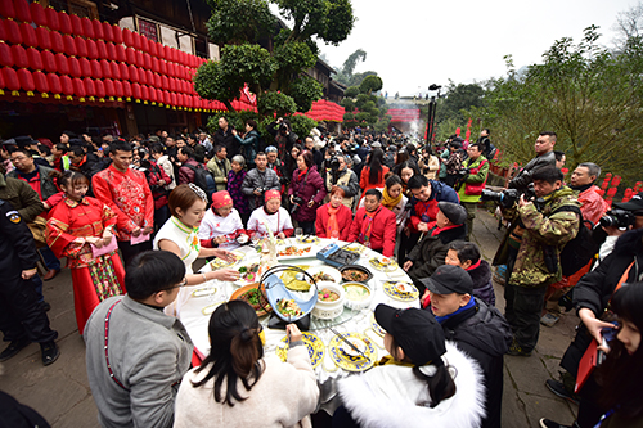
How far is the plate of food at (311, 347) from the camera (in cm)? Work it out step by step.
Endpoints: (278, 343), (324, 353)
Actual size ≈ 34.8 cm
Size in pixels = √((324 - 278)² + (353 - 343)²) = 47 px
Focal length ≈ 250 px
Depth = focal length · actual size / size in pixels = 250 · 34.8 / 47 = 185.1 cm
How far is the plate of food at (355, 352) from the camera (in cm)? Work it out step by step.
Endpoints: (328, 351), (377, 352)
Actual size ≈ 35.5 cm
Size in pixels = √((377 - 328)² + (352 - 351)²) = 49 px
Depth = focal length · actual size / size in pixels = 250 · 35.5 / 49 = 181.1 cm
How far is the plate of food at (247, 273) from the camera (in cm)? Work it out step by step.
Endpoints: (237, 270), (258, 270)
Actual size ≈ 22.7 cm
Size in pixels = 258 - 237 = 21 px
Depth = focal length · actual size / size in pixels = 250 · 22.7 / 21 = 270.2 cm
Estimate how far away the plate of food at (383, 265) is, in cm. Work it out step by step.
Endpoints: (368, 261), (397, 266)
Actual size ≈ 35.1 cm
Size in pixels = √((397 - 368)² + (266 - 261)²) = 29 px
Depth = focal length · actual size / size in pixels = 250 · 35.1 / 29 = 302.6 cm
